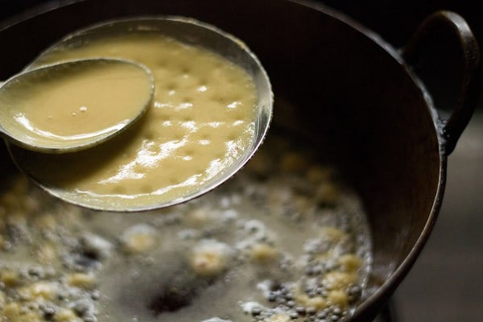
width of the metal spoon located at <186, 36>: 5 inches
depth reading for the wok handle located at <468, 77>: 16 inches
